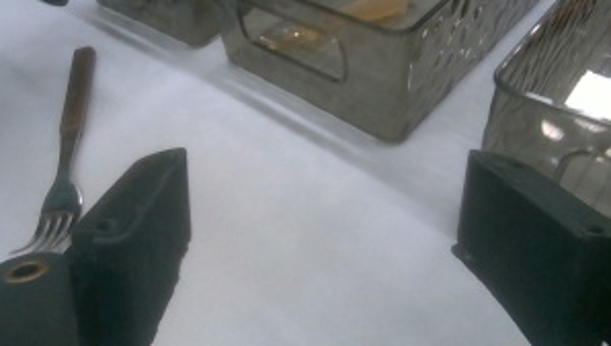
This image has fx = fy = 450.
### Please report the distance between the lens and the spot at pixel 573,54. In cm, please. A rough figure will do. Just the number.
28

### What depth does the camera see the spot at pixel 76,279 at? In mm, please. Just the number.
65

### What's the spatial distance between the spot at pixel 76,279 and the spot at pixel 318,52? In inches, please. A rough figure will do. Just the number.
10

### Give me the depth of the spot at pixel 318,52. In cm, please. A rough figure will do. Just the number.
29

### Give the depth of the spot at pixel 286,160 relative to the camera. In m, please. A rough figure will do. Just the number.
0.26

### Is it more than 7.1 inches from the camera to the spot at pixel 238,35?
yes

